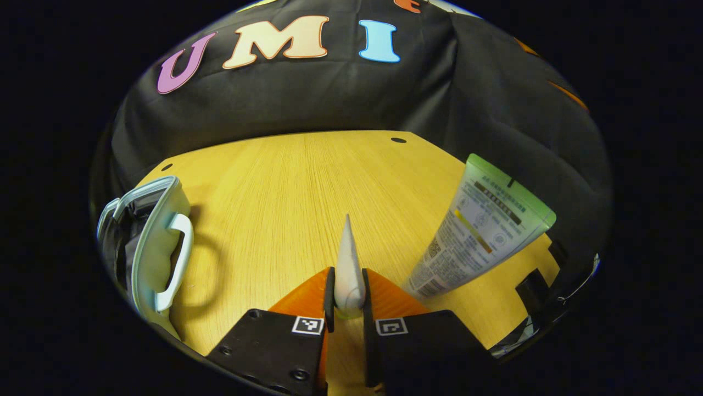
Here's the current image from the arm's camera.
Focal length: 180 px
line length the small white tube near [348, 270] to the surface at [244, 133]: 63.6 centimetres.
camera depth of the small white tube near [348, 270]: 10.3 centimetres.
estimated depth of the wooden tabletop near [307, 187]: 29.0 centimetres.
the surface at [277, 234] distance to camera: 20.3 centimetres.
the surface at [387, 115] vs the surface at [264, 89] nearer camera: The surface at [264, 89].
the surface at [244, 133] z-depth: 49.7 centimetres.
the surface at [436, 83] distance from lens: 50.0 centimetres.
the wooden tabletop near [307, 187]–the surface at [211, 166] distance: 31.6 centimetres.
